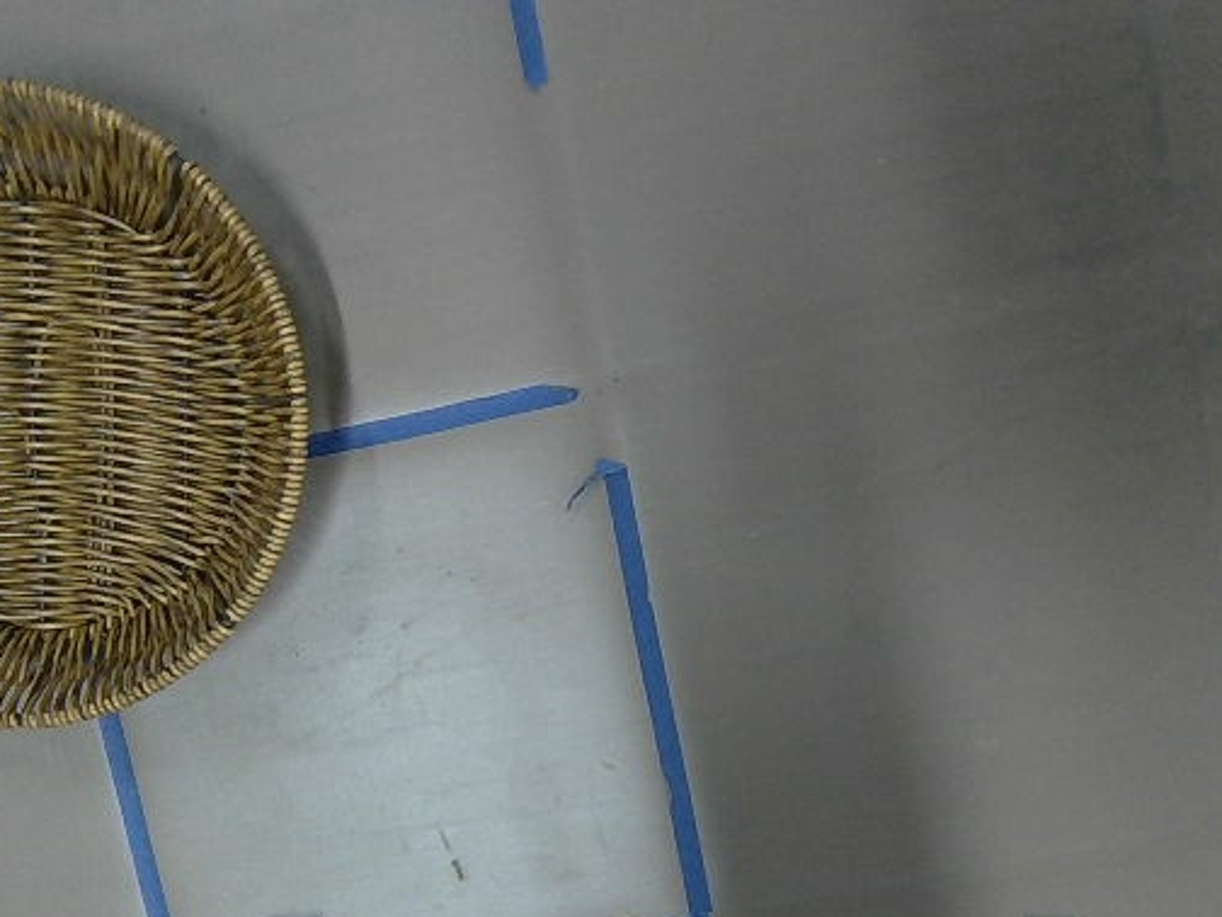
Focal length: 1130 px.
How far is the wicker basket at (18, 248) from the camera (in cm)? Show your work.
Actual size ≈ 24.1 cm
Edges: (40, 86), (40, 724)
Apparent size = 724 − 86 = 638 px
Depth = focal length × actual size ÷ apparent size = 1130 × 24.1 ÷ 638 = 42.7 cm
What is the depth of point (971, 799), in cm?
47.4
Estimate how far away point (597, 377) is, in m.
0.457
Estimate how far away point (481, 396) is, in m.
0.460
